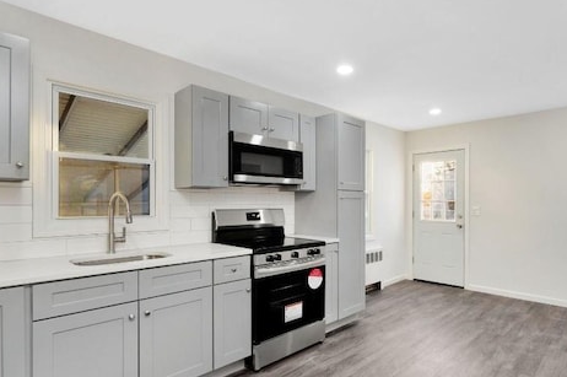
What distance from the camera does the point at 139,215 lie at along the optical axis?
286 cm

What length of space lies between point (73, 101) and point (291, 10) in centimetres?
166

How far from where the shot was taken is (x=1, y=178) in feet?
6.92

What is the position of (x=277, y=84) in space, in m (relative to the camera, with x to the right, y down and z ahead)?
(-0.03, -1.08, 3.64)

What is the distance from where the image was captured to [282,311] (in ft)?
9.44

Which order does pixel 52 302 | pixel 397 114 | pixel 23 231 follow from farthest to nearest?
pixel 397 114, pixel 23 231, pixel 52 302

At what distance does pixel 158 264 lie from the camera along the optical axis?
2254 millimetres

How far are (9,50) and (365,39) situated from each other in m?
2.21

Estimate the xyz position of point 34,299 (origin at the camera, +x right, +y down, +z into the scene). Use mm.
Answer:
(-1238, 564, 1866)

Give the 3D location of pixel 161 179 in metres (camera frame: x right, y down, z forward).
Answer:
(-0.98, -0.06, 2.97)

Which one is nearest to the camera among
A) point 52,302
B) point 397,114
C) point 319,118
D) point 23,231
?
point 52,302

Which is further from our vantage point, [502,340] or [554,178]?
[554,178]

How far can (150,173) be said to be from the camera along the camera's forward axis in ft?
9.63

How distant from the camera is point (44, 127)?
2501mm

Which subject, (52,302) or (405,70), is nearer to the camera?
(52,302)

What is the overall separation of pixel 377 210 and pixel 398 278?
4.15 ft

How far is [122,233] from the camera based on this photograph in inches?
106

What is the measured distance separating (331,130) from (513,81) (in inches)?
74.3

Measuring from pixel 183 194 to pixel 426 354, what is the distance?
2550mm

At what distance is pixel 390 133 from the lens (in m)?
5.40

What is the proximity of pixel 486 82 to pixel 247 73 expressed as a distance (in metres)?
2.39

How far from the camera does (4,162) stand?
6.88ft

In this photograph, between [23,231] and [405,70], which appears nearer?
[23,231]
